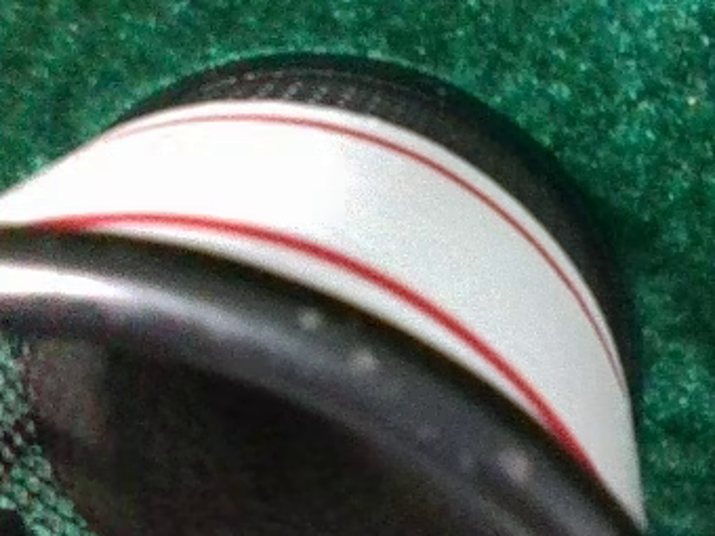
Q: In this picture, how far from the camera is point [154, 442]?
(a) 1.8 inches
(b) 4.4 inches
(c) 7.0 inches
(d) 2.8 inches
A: c
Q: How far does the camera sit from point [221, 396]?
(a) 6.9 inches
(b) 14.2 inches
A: a
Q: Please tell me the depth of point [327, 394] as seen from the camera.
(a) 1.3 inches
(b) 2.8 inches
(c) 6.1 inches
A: b
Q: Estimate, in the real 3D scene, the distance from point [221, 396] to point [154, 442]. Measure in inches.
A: 0.5 inches
